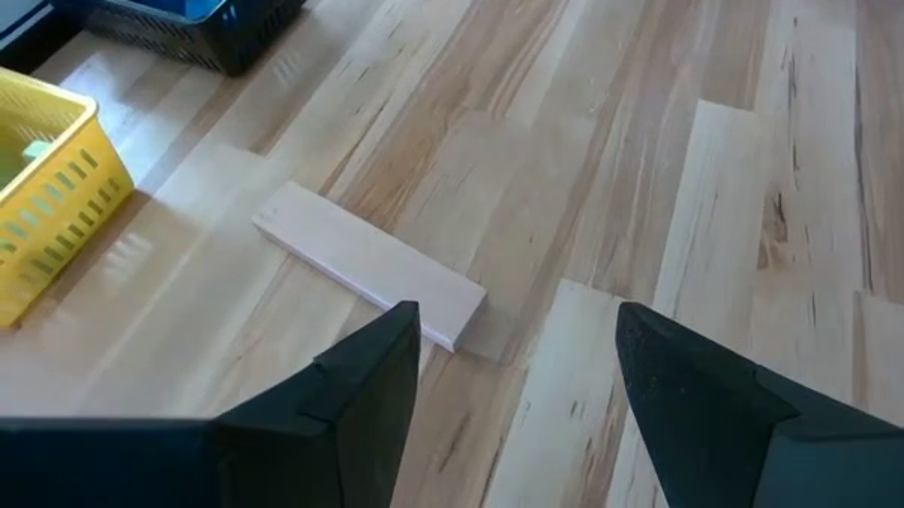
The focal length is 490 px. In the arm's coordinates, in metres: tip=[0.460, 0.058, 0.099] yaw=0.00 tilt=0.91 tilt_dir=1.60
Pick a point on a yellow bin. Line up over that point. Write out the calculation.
Yellow bin: pixel (65, 194)
Where the gripper would land: (516, 427)
Error right in the picture ≈ -0.208 m
Error up in the picture ≈ 0.095 m
Picture right, in the arm's axes = (cos(yaw), sin(yaw)) = (cos(0.00), sin(0.00)) = (1.000, 0.000)
Picture up, in the arm's axes = (-sin(yaw), cos(yaw)) = (0.000, 1.000)
Move = error right × picture right + error up × picture up = -0.208 × (1.000, 0.000) + 0.095 × (0.000, 1.000) = (-0.208, 0.095) m
Target = tip + move = (0.460, 0.058) + (-0.208, 0.095) = (0.252, 0.153) m
Length of the move = √((-0.208)² + 0.095²) = 0.229 m
Lined up before the move (within 0.02 m)? 0.229 ≥ 0.02, so no
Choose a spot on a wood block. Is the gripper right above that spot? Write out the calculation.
Wood block: pixel (392, 274)
Where the gripper would land: (516, 427)
Error right in the picture ≈ -0.056 m
Error up in the picture ≈ 0.065 m
Picture right, in the arm's axes = (cos(yaw), sin(yaw)) = (cos(0.00), sin(0.00)) = (1.000, 0.000)
Picture up, in the arm's axes = (-sin(yaw), cos(yaw)) = (0.000, 1.000)
Move = error right × picture right + error up × picture up = -0.056 × (1.000, 0.000) + 0.065 × (0.000, 1.000) = (-0.056, 0.065) m
Target = tip + move = (0.460, 0.058) + (-0.056, 0.065) = (0.404, 0.123) m
Length of the move = √((-0.056)² + 0.065²) = 0.086 m
Lined up (within 0.02 m)? 0.086 ≥ 0.02, so no
